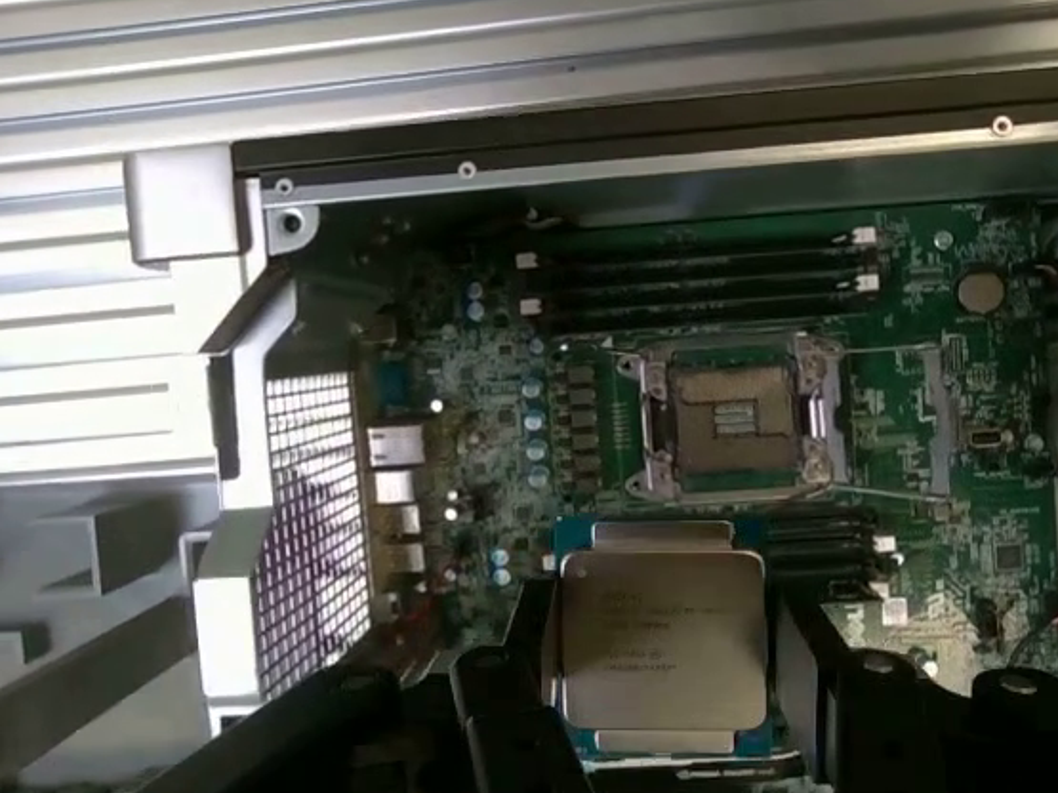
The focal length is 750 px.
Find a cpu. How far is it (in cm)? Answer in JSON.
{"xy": [662, 647], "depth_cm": 13.9}
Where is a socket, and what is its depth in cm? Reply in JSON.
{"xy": [742, 418], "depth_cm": 34.4}
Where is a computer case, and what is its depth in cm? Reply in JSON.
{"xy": [630, 164], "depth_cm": 19.7}
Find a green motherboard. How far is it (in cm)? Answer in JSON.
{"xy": [954, 460], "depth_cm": 34.5}
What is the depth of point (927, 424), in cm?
34.5
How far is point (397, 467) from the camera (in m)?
0.333
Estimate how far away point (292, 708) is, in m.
0.092
